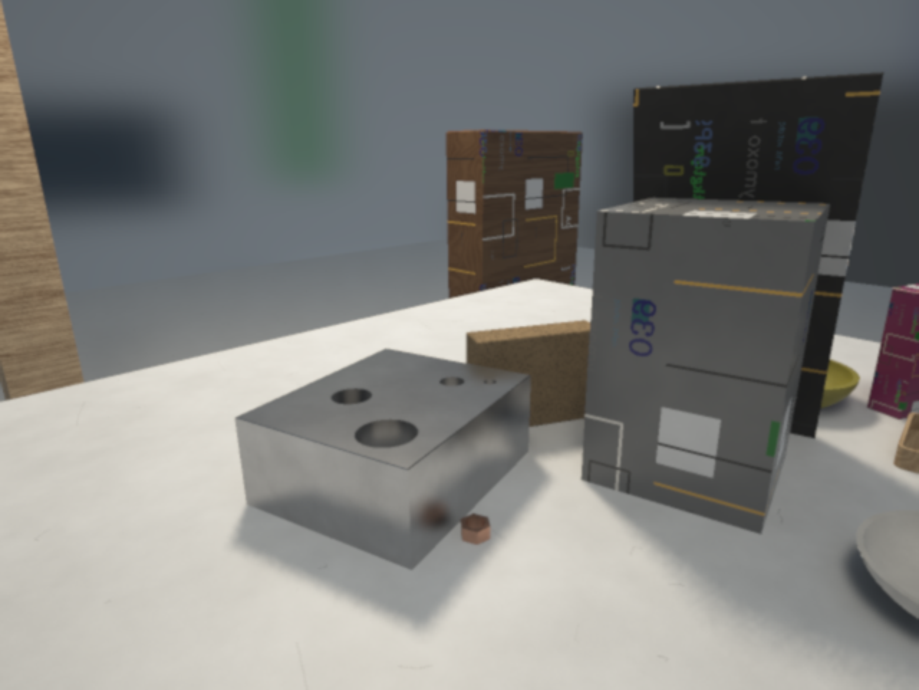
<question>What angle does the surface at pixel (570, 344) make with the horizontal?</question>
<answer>roughly 90 deg</answer>
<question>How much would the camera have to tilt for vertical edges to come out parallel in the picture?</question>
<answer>roughly 18 deg</answer>
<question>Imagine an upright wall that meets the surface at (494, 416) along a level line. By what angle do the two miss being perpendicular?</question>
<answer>roughly 90 deg</answer>
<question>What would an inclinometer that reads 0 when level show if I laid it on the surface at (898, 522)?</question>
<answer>roughly 62 deg</answer>
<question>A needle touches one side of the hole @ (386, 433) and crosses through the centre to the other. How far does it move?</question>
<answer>roughly 0.035 m</answer>
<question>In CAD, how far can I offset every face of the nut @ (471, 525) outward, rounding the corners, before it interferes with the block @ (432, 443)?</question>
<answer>roughly 0.005 m</answer>
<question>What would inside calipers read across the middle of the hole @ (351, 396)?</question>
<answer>roughly 0.026 m</answer>
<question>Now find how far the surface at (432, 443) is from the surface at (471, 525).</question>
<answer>roughly 0.060 m</answer>
